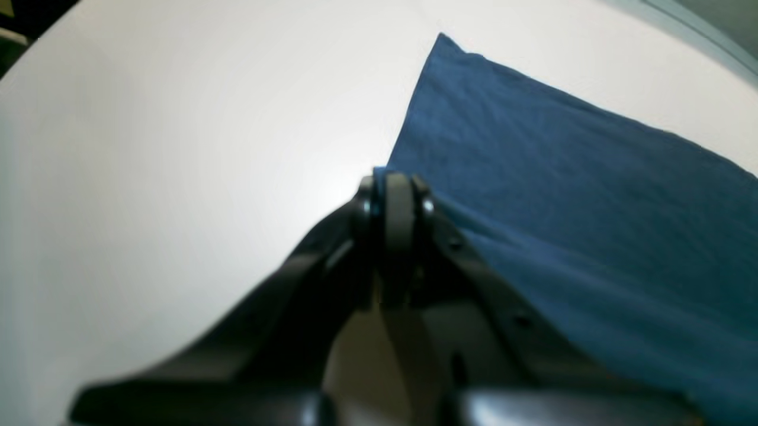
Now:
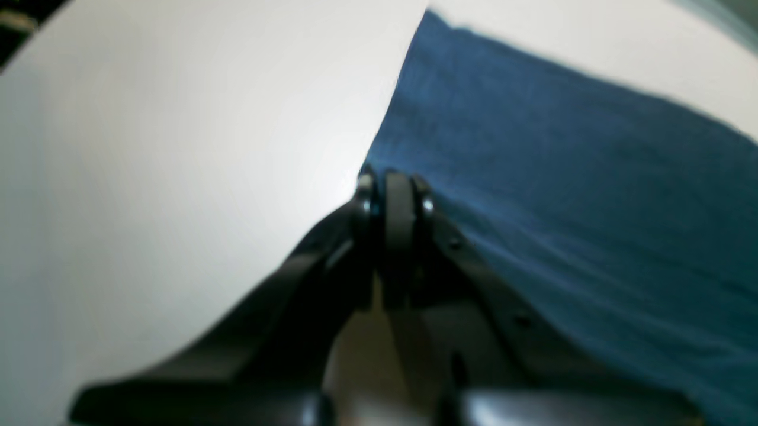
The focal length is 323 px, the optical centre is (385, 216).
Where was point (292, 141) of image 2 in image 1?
[280, 203]
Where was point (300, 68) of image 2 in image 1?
[292, 119]
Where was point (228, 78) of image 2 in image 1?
[215, 131]
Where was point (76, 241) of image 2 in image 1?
[35, 324]
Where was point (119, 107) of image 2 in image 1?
[93, 163]
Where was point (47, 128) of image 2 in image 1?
[13, 188]
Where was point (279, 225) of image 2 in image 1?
hidden
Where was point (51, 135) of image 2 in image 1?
[16, 195]
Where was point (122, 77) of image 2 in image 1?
[99, 128]
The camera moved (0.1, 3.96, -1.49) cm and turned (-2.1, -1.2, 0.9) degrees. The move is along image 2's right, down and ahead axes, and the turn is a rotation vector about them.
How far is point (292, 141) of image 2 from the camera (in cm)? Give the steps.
Same point in image 1: (280, 203)
Lens distortion: small
Corrected for the turn = (280, 203) rotated by (2.1, 1.2, -0.9) degrees = (287, 193)
Disparity in y = 193 - 141 = 52 px
Pixels from centre = 193 - 216 = -23 px
Depth = (focal length * move down - pixels from centre * move ahead) / disparity = (323 * 3.96 - (-23) * (-1.49)) / 52 = (1279.08 - 34.27) / 52 = 1244.81 / 52 = 23.9 cm
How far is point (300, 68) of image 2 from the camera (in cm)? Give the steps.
Same point in image 1: (292, 119)
Lens distortion: small
Corrected for the turn = (292, 119) rotated by (2.1, 1.2, -0.9) degrees = (297, 108)
Disparity in y = 108 - 68 = 40 px
Pixels from centre = 108 - 216 = -108 px
Depth = (focal length * move down - pixels from centre * move ahead) / disparity = (323 * 3.96 - (-108) * (-1.49)) / 40 = (1279.08 - 160.92) / 40 = 1118.16 / 40 = 28.0 cm
